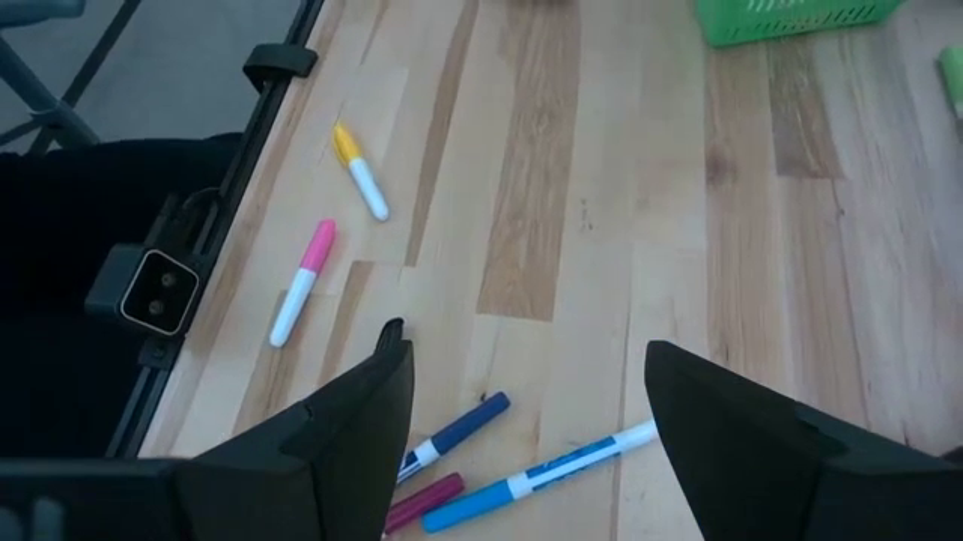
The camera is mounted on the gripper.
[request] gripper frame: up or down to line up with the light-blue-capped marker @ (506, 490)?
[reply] down
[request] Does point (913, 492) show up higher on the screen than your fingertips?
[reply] no
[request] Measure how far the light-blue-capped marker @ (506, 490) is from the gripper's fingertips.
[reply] 162 mm
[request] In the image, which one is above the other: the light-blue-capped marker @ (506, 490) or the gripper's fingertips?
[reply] the gripper's fingertips
